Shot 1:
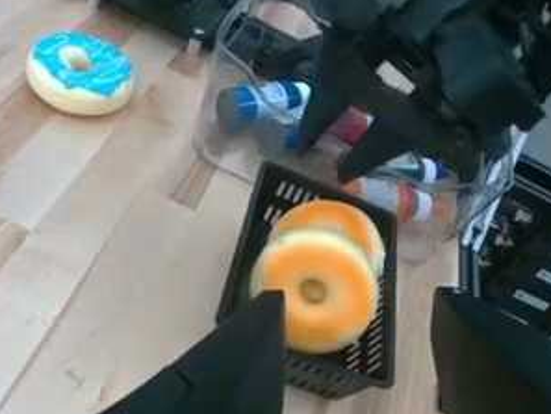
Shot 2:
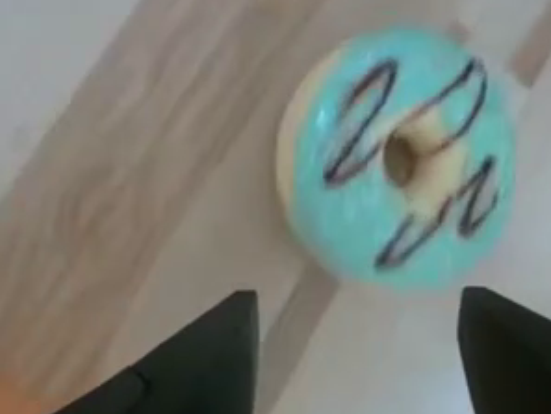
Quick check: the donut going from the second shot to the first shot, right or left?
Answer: left
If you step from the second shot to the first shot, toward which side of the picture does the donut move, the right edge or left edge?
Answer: left edge
